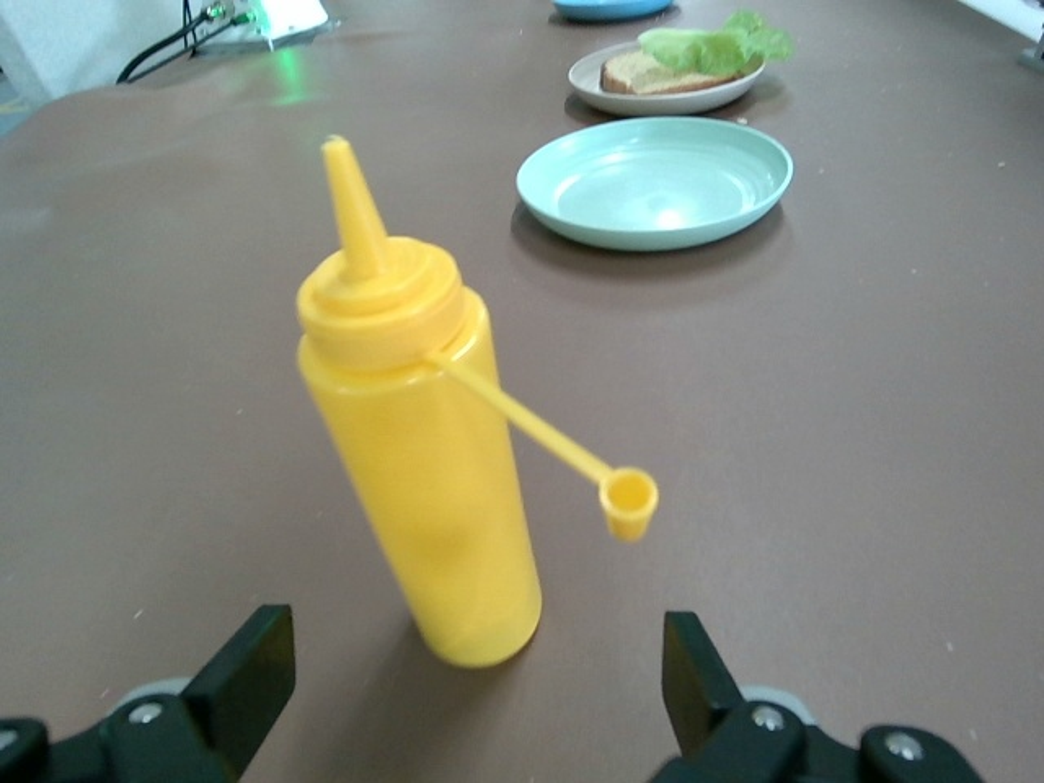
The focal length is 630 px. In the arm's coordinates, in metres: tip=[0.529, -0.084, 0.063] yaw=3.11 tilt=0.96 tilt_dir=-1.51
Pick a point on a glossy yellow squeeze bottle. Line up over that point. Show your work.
Glossy yellow squeeze bottle: at (421, 447)
Where the gripper would land: (521, 726)
Offset right in the image ≈ -0.008 m
Offset up in the image ≈ 0.020 m
Image right, in the arm's axes = (cos(yaw), sin(yaw)) = (cos(3.11), sin(3.11)) = (-1.000, 0.032)
Image up, in the arm's axes = (-sin(yaw), cos(yaw)) = (-0.032, -1.000)
Move = offset right · image right + offset up · image up = -0.008 · (-1.000, 0.032) + 0.020 · (-0.032, -1.000) = (0.007, -0.020) m
New position = tip + move = (0.529, -0.084) + (0.007, -0.020) = (0.536, -0.104) m
Length of the move = √(0.007² + (-0.020)²) = 0.021 m
Lined up before moving (within 0.02 m)? 0.021 ≥ 0.02, so no
